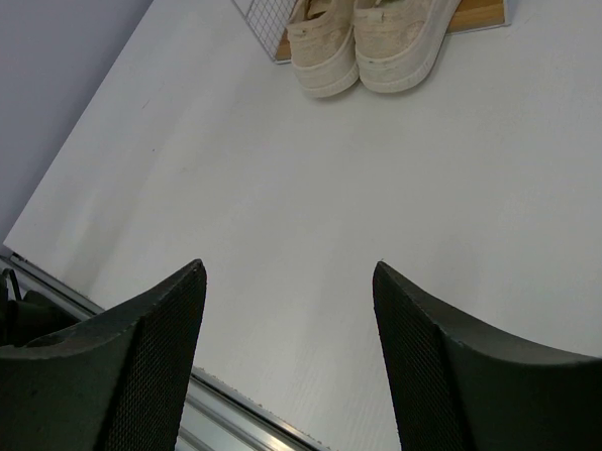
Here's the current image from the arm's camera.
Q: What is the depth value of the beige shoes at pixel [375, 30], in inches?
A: 14.5 inches
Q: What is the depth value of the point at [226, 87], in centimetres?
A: 58.4 centimetres
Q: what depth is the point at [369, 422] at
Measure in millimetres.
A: 318 millimetres
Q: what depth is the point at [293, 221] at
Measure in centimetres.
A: 42.9 centimetres
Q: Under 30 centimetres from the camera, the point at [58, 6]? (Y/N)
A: N
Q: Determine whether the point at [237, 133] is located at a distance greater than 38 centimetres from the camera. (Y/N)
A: Y
